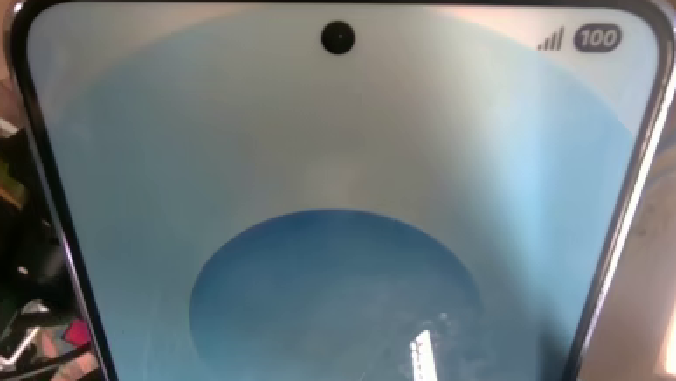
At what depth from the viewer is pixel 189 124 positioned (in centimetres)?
6.6

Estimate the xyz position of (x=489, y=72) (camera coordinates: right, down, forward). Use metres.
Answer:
(0.016, -0.013, 0.062)

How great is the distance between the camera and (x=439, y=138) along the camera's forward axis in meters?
0.066

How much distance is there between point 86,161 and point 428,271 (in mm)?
45

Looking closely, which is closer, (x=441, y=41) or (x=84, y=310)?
(x=441, y=41)

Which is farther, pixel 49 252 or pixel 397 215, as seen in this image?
pixel 49 252

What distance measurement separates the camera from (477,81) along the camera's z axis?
62 millimetres

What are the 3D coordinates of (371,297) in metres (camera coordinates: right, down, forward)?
(0.005, 0.015, 0.077)

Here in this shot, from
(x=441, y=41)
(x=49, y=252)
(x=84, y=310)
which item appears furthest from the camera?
(x=49, y=252)

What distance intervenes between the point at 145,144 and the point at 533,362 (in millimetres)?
61

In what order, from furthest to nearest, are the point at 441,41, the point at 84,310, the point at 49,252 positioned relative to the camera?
the point at 49,252
the point at 84,310
the point at 441,41

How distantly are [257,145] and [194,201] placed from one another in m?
0.012

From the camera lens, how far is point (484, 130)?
0.065 m

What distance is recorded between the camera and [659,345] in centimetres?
194.1

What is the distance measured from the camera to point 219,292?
0.077 meters

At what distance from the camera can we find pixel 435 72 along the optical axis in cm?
6.2

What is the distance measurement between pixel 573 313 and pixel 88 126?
6.7 cm

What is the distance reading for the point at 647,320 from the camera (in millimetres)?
1970

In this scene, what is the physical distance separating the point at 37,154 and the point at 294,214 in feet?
0.106

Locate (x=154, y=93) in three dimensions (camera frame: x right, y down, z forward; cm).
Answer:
(-2.1, -1.1, 6.5)

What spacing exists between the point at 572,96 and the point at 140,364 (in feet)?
0.228

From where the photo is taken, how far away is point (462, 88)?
0.062 meters
